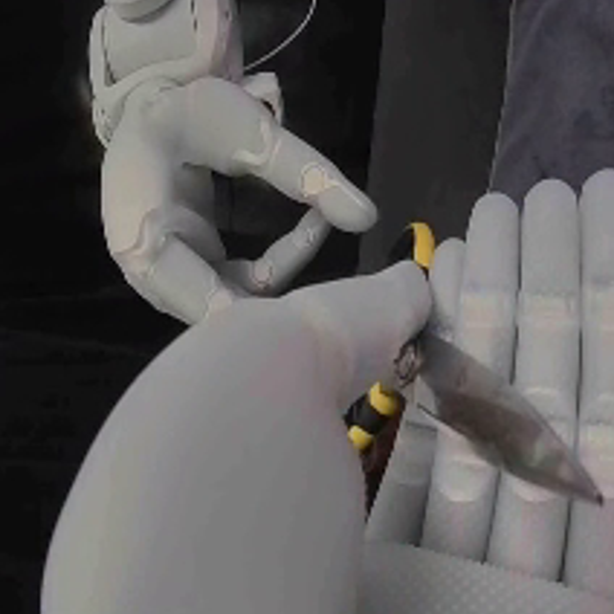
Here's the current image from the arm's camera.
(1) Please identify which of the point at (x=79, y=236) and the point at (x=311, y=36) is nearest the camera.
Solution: The point at (x=311, y=36)
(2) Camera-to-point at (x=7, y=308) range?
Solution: 1305 millimetres
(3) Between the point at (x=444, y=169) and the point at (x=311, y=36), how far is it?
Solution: 766 millimetres
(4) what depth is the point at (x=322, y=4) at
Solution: 961 millimetres
